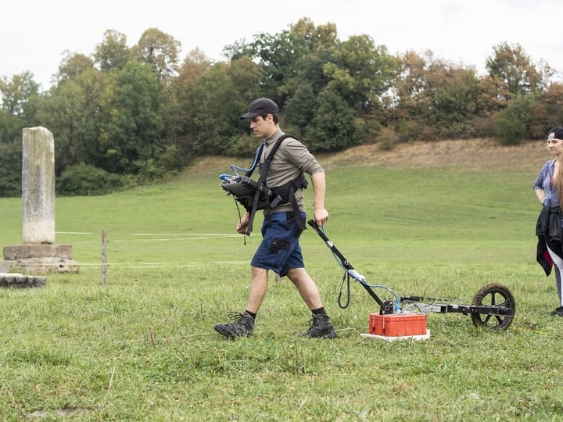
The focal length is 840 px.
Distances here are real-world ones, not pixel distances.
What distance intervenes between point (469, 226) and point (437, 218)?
2969 millimetres

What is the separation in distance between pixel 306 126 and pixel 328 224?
3372cm

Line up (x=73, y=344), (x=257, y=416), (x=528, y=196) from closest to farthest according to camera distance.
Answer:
1. (x=257, y=416)
2. (x=73, y=344)
3. (x=528, y=196)

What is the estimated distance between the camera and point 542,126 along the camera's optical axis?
6577 centimetres

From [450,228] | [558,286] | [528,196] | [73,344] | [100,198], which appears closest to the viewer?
[73,344]

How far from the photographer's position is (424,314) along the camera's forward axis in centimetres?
774

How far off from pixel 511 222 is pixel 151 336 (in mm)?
38871

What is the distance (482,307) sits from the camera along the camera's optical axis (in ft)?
26.5

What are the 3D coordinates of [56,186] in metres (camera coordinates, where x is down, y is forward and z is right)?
(-2.25, 77.39, -20.51)

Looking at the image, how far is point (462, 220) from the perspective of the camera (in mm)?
44959

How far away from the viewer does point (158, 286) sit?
613 inches

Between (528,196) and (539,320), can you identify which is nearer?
(539,320)

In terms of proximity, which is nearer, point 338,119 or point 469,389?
point 469,389

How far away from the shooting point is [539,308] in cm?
997

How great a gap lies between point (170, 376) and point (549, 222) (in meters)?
5.33

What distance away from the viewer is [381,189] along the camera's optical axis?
59.8m

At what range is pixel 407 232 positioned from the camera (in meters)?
40.6

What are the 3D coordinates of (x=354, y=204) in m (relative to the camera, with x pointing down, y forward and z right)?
(-0.40, 51.20, 4.45)

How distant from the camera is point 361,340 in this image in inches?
299

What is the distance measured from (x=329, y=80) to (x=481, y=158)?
735 inches

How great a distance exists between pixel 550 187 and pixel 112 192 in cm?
6903

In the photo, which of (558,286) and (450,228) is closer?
(558,286)

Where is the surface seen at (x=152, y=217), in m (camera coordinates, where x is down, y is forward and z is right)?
(0.39, 50.27, -7.69)
